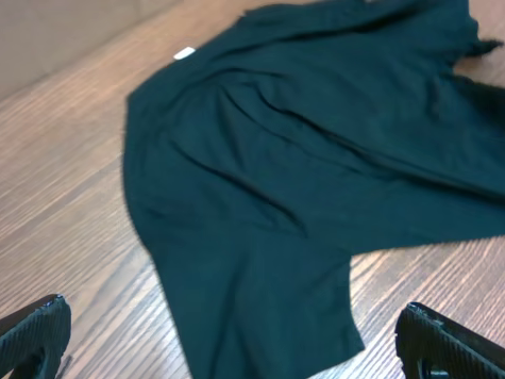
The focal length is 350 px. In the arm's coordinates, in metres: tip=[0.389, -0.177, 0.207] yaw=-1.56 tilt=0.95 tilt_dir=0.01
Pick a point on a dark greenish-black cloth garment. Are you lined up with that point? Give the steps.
Dark greenish-black cloth garment: pixel (321, 152)
Going straight down, the gripper lands at: (235, 355)
Gap right in the picture ≈ 0.091 m
Gap up in the picture ≈ 0.198 m
Picture right, in the arm's axes = (cos(yaw), sin(yaw)) = (cos(-1.56), sin(-1.56)) = (0.011, -1.000)
Picture up, in the arm's axes = (-sin(yaw), cos(yaw)) = (1.000, 0.011)
Move = gap right × picture right + gap up × picture up = 0.091 × (0.011, -1.000) + 0.198 × (1.000, 0.011) = (0.199, -0.089) m
New position = tip + move = (0.389, -0.177) + (0.199, -0.089) = (0.588, -0.266) m
Distance to move = √(0.199² + (-0.089)²) = 0.218 m
Lined up (within 0.02 m)? 0.218 ≥ 0.02, so no
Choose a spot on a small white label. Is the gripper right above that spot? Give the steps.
Small white label: pixel (188, 49)
Going straight down, the gripper lands at: (235, 355)
Gap right in the picture ≈ -0.062 m
Gap up in the picture ≈ 0.359 m
Picture right, in the arm's axes = (cos(yaw), sin(yaw)) = (cos(-1.56), sin(-1.56)) = (0.011, -1.000)
Picture up, in the arm's axes = (-sin(yaw), cos(yaw)) = (1.000, 0.011)
Move = gap right × picture right + gap up × picture up = -0.062 × (0.011, -1.000) + 0.359 × (1.000, 0.011) = (0.358, 0.066) m
New position = tip + move = (0.389, -0.177) + (0.358, 0.066) = (0.747, -0.111) m
Distance to move = √(0.358² + 0.066²) = 0.364 m
Lined up (within 0.02 m)? 0.364 ≥ 0.02, so no
